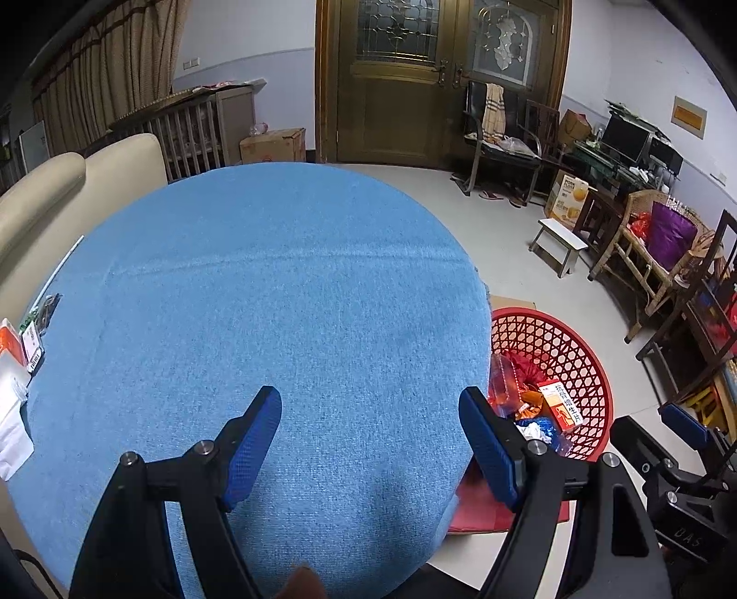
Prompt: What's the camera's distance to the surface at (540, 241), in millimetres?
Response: 1427

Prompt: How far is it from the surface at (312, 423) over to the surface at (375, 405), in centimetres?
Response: 5.0

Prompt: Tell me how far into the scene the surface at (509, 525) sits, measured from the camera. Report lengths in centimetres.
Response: 27.2

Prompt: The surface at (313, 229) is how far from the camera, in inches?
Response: 15.0

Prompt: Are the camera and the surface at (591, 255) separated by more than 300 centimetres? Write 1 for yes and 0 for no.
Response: 0

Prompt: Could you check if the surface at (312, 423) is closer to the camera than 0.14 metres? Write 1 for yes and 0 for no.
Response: 0

